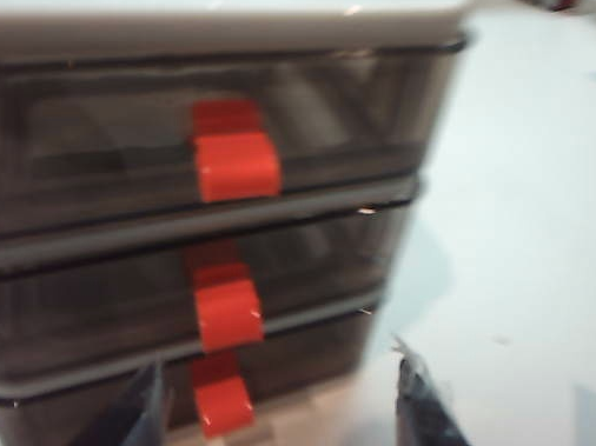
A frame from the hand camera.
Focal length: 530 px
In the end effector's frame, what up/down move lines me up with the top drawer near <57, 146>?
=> The gripper's vertical error to the top drawer near <57, 146>, expressed in its own frame, is 29 mm up.
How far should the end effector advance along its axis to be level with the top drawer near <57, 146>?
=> Counting only the direction the gripper points, the top drawer near <57, 146> is ahead of the jaw tips by 34 mm.
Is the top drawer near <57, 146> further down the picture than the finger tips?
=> No.
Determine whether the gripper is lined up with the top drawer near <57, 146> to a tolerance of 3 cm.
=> no
